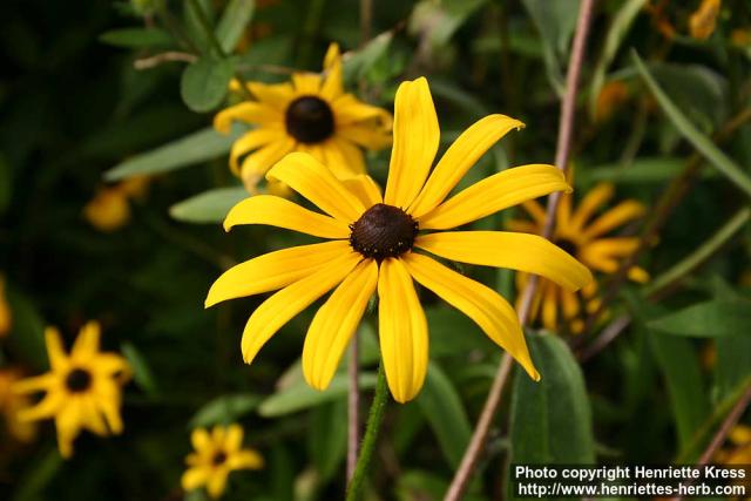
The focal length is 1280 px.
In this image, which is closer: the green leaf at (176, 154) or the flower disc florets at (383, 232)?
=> The flower disc florets.
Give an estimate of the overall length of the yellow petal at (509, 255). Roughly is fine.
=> 36 mm.
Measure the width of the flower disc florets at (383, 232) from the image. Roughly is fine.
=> 15 mm.
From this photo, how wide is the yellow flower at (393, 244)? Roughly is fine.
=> 82 mm.
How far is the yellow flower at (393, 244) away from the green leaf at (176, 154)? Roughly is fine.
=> 136 mm.
